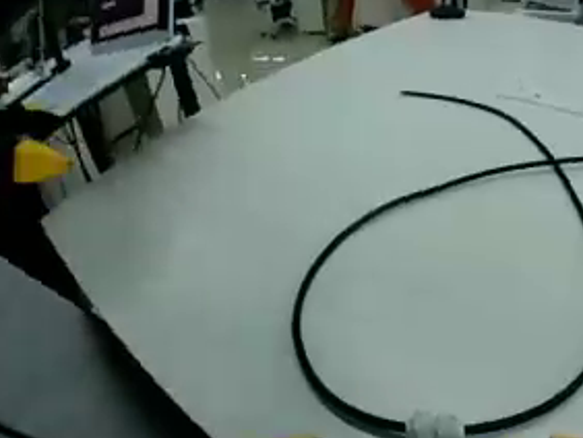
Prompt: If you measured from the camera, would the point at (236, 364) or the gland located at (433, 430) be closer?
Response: gland located at (433, 430)

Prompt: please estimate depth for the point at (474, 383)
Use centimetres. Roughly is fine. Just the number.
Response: 23

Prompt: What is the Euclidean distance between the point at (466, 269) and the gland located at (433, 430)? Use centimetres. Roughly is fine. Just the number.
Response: 13

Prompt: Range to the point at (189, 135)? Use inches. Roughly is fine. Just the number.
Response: 23

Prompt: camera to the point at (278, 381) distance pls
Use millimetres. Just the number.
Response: 270

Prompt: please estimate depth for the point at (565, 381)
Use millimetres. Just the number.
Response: 205

